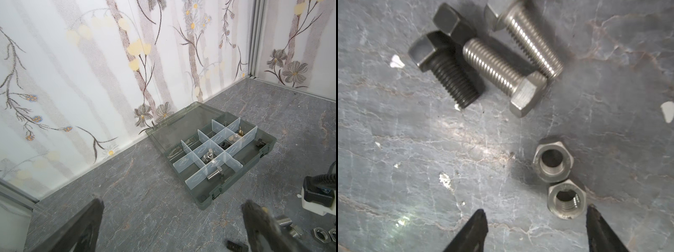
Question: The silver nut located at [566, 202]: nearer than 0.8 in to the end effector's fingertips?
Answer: nope

